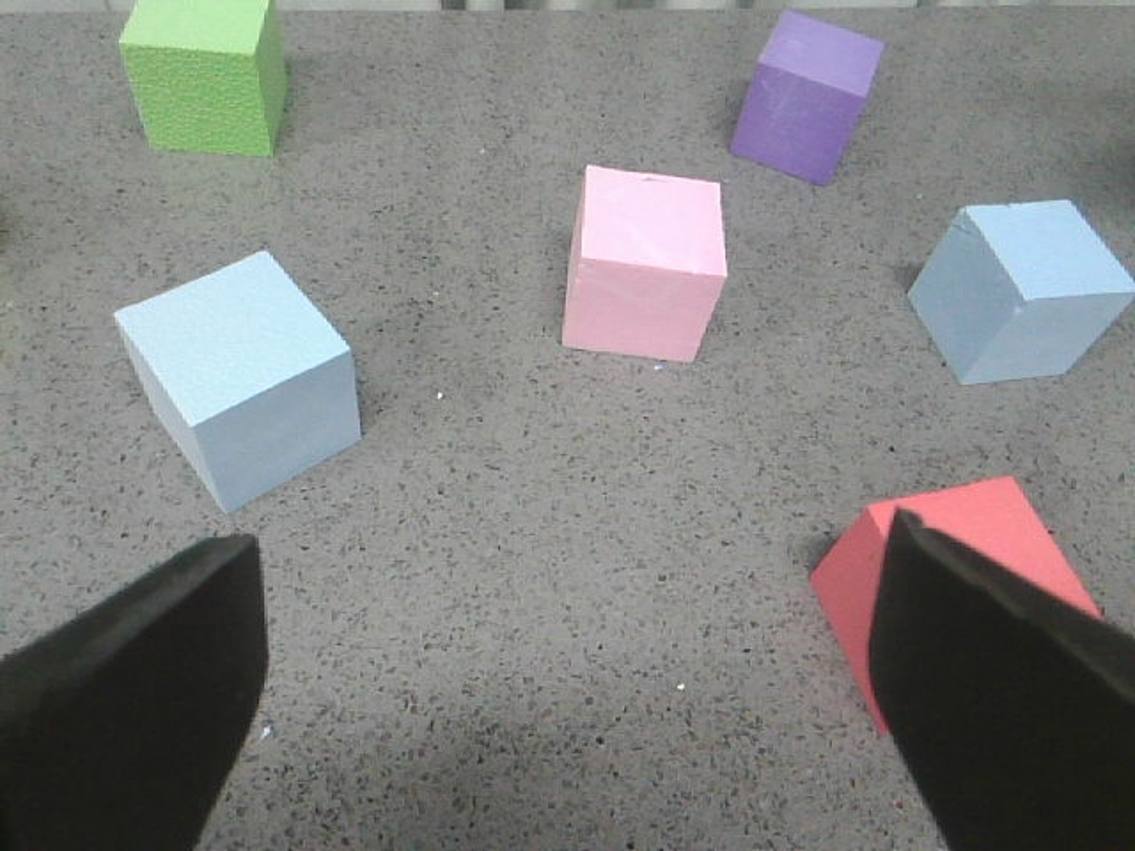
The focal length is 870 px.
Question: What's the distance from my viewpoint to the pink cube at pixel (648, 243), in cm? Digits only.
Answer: 37

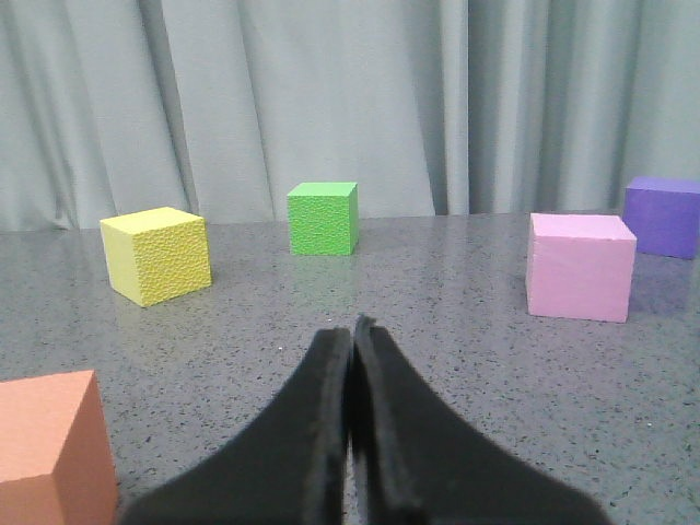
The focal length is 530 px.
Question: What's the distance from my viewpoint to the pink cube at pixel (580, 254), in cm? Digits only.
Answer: 36

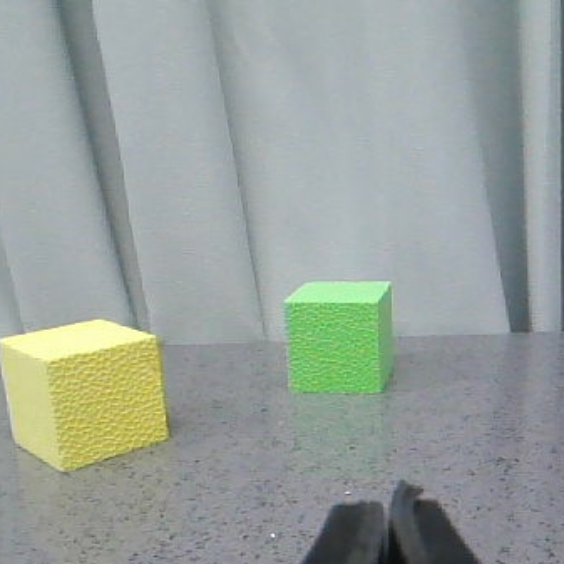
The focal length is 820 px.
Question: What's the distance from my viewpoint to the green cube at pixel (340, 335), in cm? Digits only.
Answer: 51

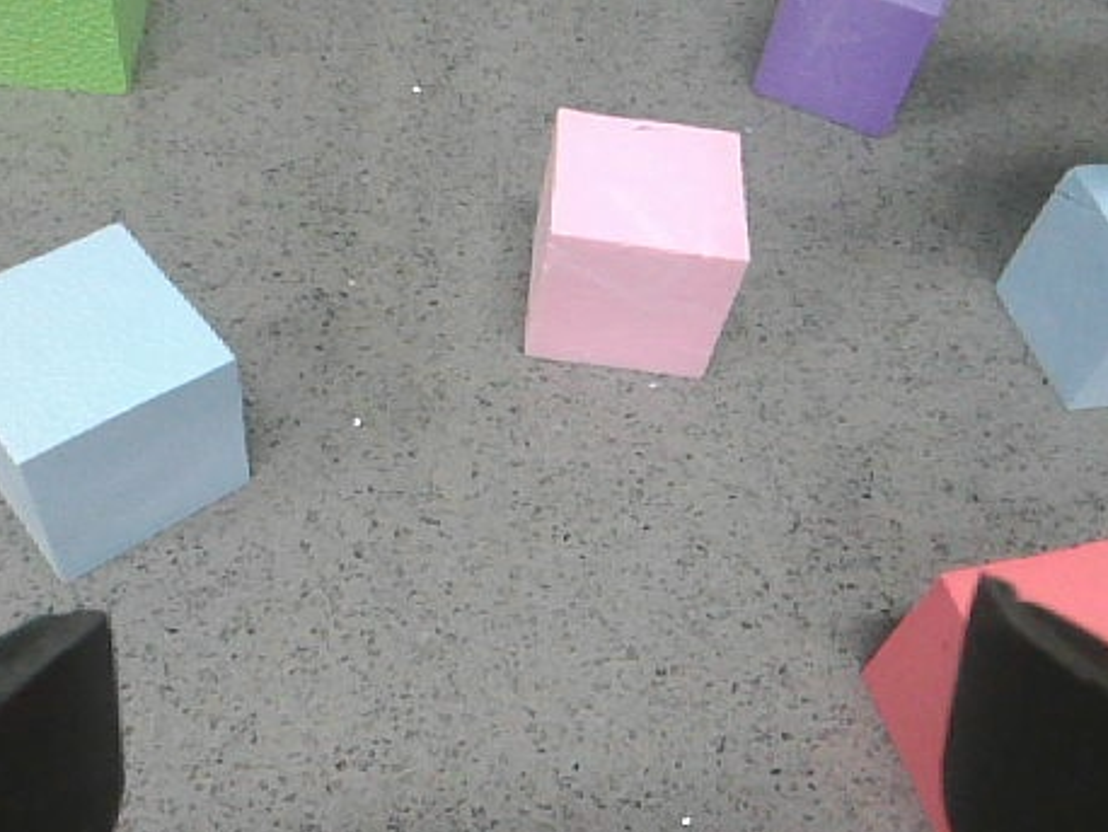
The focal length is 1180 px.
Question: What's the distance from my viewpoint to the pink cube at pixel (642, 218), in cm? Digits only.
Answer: 37

